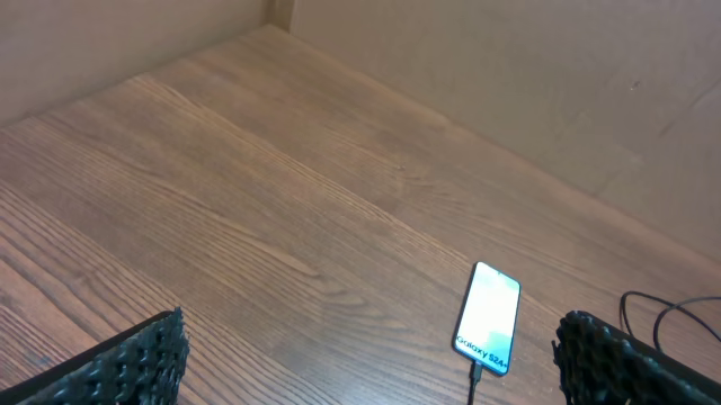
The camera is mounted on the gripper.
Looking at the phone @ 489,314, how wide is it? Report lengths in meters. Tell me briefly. A gripper closing on the phone @ 489,314 needs an opening of about 0.075 meters.
